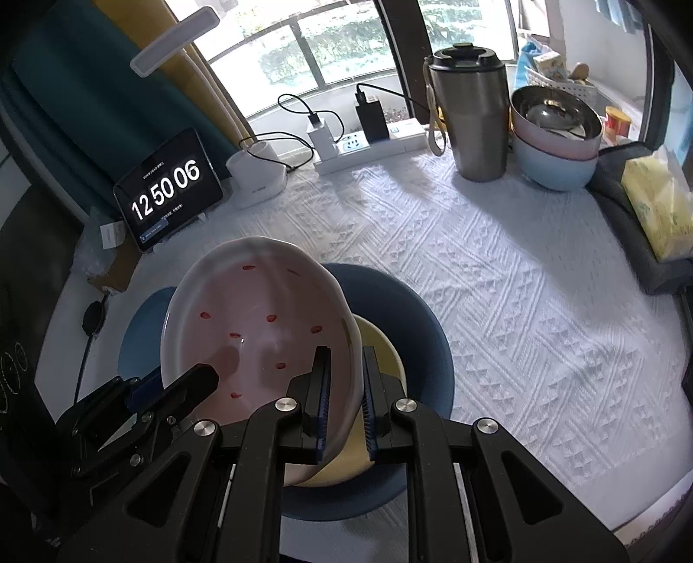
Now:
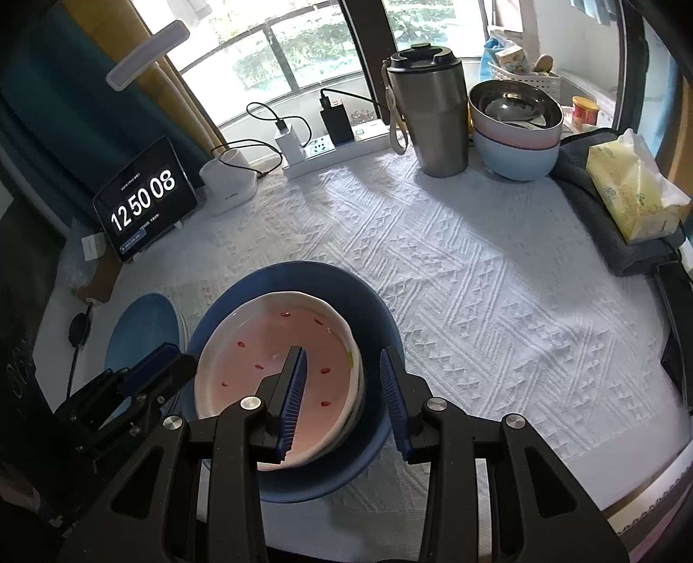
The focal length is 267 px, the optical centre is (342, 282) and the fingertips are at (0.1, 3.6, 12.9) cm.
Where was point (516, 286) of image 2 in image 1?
[554, 300]
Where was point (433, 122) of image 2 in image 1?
[474, 124]
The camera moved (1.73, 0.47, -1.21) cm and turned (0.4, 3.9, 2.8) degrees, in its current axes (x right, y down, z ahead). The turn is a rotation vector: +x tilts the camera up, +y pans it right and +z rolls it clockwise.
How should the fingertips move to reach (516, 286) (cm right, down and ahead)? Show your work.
In image 1: (554, 300)
Lens distortion: too large to triangulate
Depth by eye: about 20.9 cm
Right of the camera: about 16.1 cm
Down from the camera: about 0.4 cm
Offset = (right, down, depth) - fingertips = (16.1, 0.4, 20.9) - (0.1, 3.6, 12.9) = (16.0, -3.2, 8.0) cm
If I closed now, would that point be between the fingertips? no
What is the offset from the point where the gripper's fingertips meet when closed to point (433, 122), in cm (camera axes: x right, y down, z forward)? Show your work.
In image 1: (474, 124)
Lens distortion: too large to triangulate
Depth by eye: about 25.0 cm
Right of the camera: about 10.2 cm
Down from the camera: about -18.2 cm
Offset = (right, down, depth) - fingertips = (10.2, -18.2, 25.0) - (0.1, 3.6, 12.9) = (10.1, -21.8, 12.1) cm
If I closed now, would that point be between the fingertips? no
